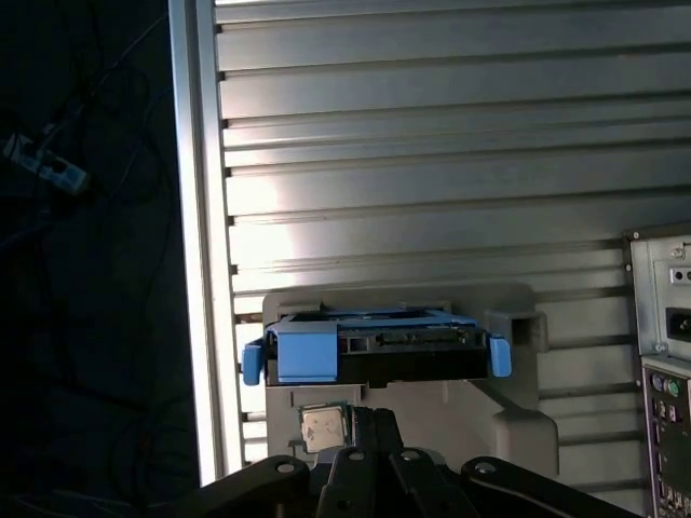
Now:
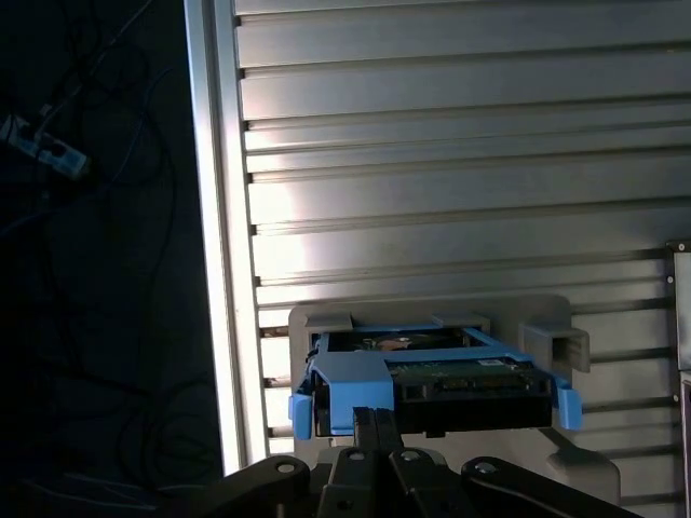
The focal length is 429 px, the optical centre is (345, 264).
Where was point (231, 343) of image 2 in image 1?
[207, 329]
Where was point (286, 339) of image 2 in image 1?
[260, 325]
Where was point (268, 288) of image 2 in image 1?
[243, 276]
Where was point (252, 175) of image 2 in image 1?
[230, 169]
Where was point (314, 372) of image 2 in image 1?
[270, 332]
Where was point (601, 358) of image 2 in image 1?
[566, 345]
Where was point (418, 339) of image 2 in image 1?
[380, 317]
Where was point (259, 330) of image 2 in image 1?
[235, 317]
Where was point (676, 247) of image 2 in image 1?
[631, 236]
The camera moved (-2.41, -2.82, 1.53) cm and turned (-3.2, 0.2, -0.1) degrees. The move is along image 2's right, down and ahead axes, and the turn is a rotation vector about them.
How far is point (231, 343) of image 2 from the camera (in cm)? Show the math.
Match in image 1: (207, 329)
Lens distortion: small
Without the rotation = (207, 329) rotated by (3.2, -0.2, 0.1) degrees = (206, 304)
Disparity in y = 304 − 343 = -39 px
Pixels from centre = 304 − 264 = 40 px
Depth = (focal length × move down − pixels from centre × move ahead) / disparity = (429 × (-2.82) − 40 × 1.53) / (-39) = (-1209.78 − 61.2) / (-39) = -1270.98 / (-39) = 32.6 cm
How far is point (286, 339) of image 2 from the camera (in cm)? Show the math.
Match in image 1: (260, 325)
Lens distortion: small
Without the rotation = (260, 325) rotated by (3.2, -0.2, 0.1) degrees = (259, 301)
Disparity in y = 301 − 339 = -38 px
Pixels from centre = 301 − 264 = 37 px
Depth = (focal length × move down − pixels from centre × move ahead) / disparity = (429 × (-2.82) − 37 × 1.53) / (-38) = (-1209.78 − 56.61) / (-38) = -1266.39 / (-38) = 33.3 cm
